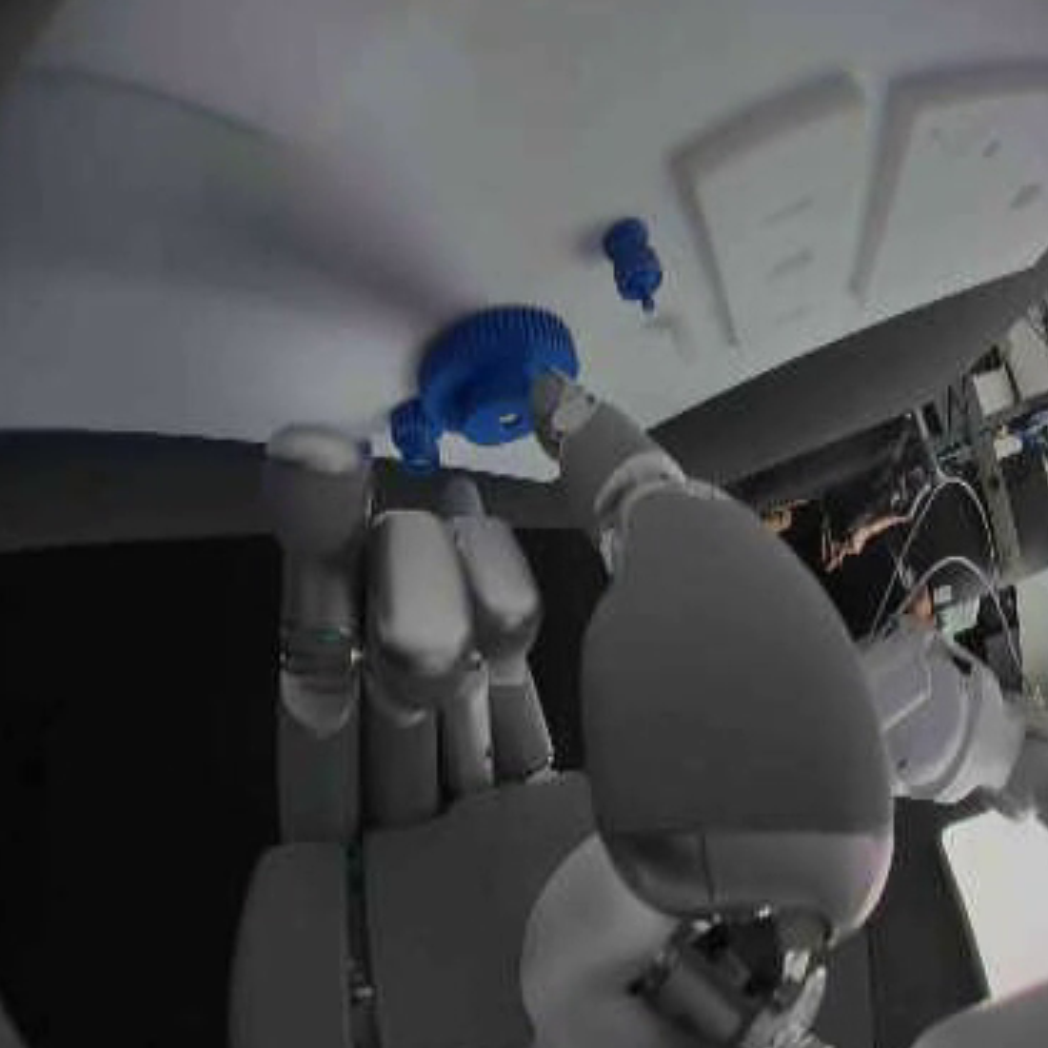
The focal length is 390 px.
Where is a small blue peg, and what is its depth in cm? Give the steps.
Pixel: (635, 258)
Endpoints: (618, 222), (651, 313)
Size in the image = sqrt((651 - 618)**2 + (313 - 222)**2) = 97 px
Physical size ~ 2.4 cm
Depth = focal length * physical size / size in the image = 390 * 2.4 / 97 = 9.6 cm
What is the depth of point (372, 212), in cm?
6.9
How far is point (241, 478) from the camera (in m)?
0.15
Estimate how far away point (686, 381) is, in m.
0.20
